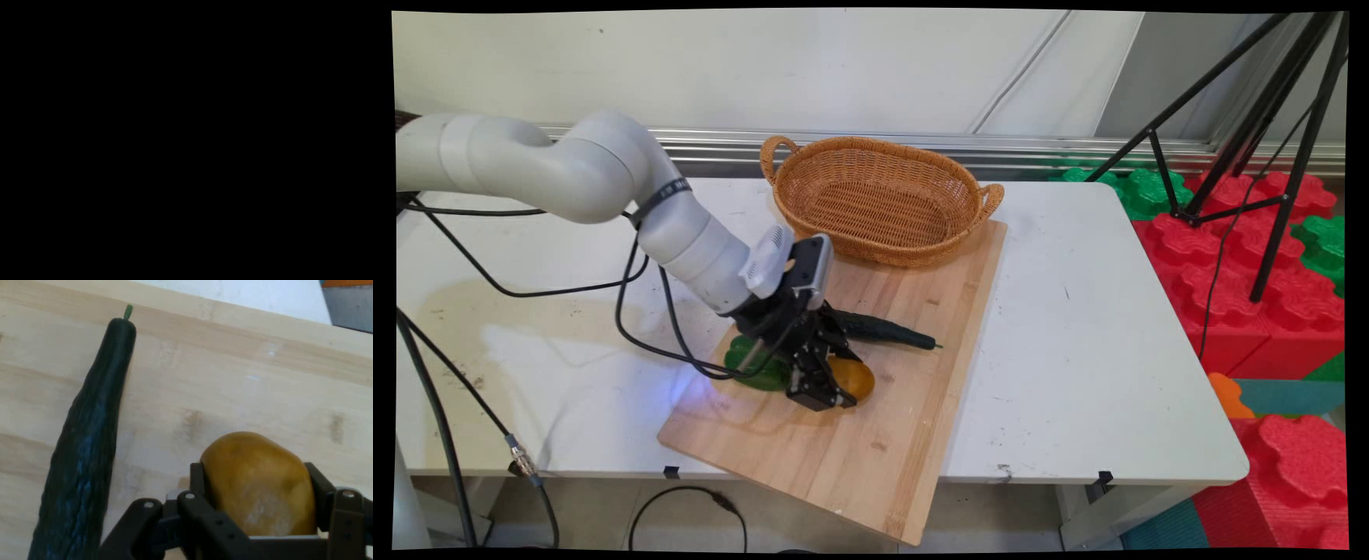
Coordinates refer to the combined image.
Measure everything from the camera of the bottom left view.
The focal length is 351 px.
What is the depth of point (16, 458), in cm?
22.4
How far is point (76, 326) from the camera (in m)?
0.26
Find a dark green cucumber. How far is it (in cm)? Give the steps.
Location: (82, 454)
Edges: (60, 435), (116, 448)
Apparent size = √((116 - 60)² + (448 - 435)²) = 57 px
True size ≈ 3.2 cm
Depth = focal length · true size / apparent size = 351 · 3.2 / 57 = 19.7 cm
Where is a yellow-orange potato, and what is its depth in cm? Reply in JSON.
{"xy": [258, 485], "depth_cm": 14.8}
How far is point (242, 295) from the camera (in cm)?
28.0
